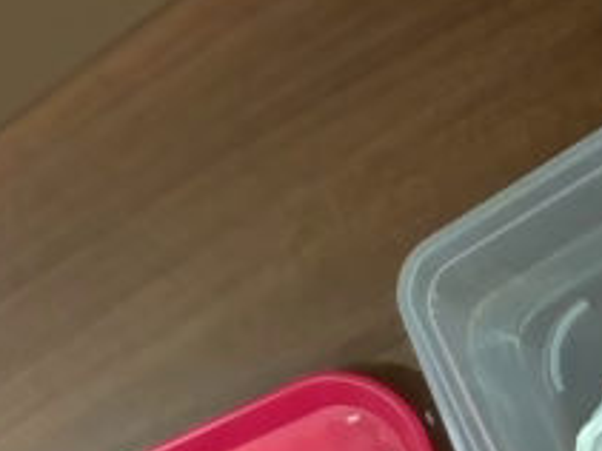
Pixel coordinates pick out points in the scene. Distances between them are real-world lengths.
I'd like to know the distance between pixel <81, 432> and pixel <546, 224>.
27.5 centimeters
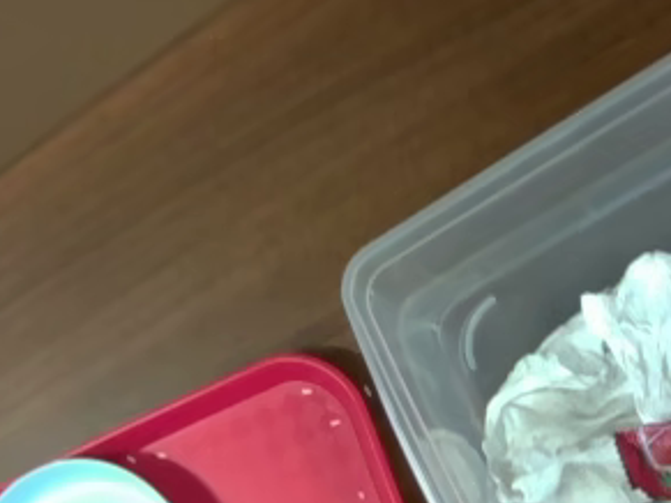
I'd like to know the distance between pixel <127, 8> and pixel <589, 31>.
26.9 centimeters
